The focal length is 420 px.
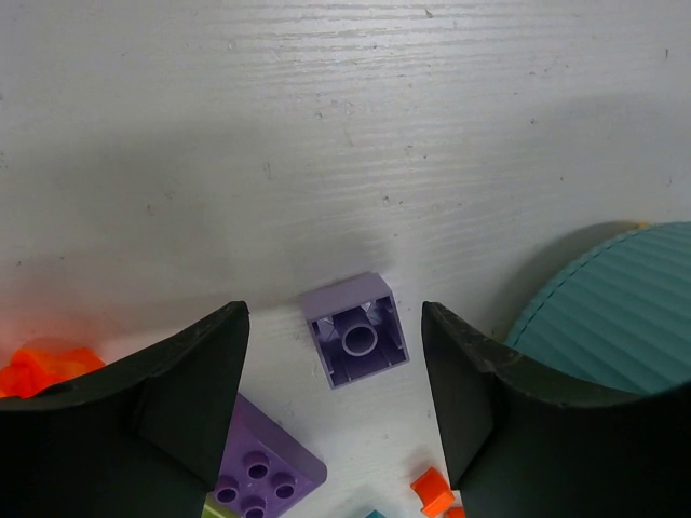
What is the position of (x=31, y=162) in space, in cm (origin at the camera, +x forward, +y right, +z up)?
(13.2, -10.0, 3.2)

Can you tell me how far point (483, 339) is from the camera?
0.341ft

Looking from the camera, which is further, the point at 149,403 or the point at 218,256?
the point at 218,256

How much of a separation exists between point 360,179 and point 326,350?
6.3 cm

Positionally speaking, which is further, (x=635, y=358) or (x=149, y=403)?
(x=635, y=358)

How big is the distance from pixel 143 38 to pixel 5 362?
0.12 m

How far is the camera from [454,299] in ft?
0.59

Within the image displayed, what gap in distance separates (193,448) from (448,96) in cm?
13.7

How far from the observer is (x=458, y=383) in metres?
0.10

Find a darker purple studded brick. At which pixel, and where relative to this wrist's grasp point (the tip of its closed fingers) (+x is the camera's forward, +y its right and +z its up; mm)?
(265,463), offset (13, -26, -60)

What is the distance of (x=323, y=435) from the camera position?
0.19 meters

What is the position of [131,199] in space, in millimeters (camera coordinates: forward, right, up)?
(141, -73, 22)

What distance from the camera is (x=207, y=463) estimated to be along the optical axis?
0.357 ft

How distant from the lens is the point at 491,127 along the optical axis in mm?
159

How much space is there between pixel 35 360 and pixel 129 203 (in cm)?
5.9

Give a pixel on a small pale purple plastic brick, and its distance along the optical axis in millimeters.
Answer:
(354,343), 156 millimeters

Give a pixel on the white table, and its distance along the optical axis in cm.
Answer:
(325, 130), 14.7 cm

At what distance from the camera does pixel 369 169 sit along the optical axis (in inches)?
6.10

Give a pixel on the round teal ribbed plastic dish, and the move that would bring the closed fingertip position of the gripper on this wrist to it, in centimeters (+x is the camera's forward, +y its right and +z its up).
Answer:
[617, 313], offset (-1.3, 9.3, 0.0)

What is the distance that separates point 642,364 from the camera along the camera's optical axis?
12.0 cm

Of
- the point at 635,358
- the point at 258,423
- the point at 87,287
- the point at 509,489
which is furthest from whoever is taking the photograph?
the point at 258,423
